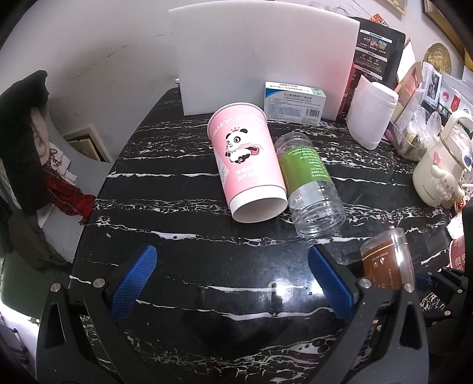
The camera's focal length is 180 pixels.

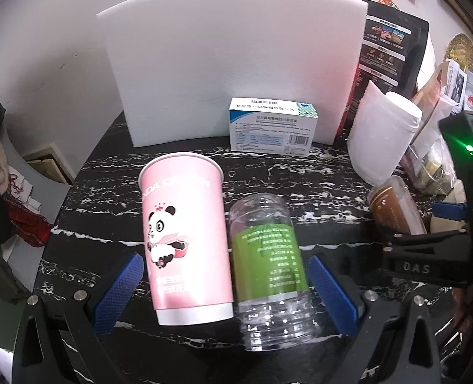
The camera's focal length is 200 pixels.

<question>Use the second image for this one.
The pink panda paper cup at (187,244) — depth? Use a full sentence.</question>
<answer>Measured from the camera, the pink panda paper cup at (187,244) is 0.132 m away.</answer>
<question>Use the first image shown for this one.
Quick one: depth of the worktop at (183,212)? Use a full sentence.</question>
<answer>The camera sees the worktop at (183,212) at a depth of 0.226 m.</answer>
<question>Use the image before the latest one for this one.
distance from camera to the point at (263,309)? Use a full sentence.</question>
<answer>The estimated depth of the point at (263,309) from the camera is 0.150 m.</answer>
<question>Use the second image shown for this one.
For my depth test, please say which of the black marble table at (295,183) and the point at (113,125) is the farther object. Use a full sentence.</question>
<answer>Of the black marble table at (295,183) and the point at (113,125), the one farther from the camera is the point at (113,125).</answer>
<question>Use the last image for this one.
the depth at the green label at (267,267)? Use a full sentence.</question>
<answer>The distance between the lens and the green label at (267,267) is 0.133 m.</answer>
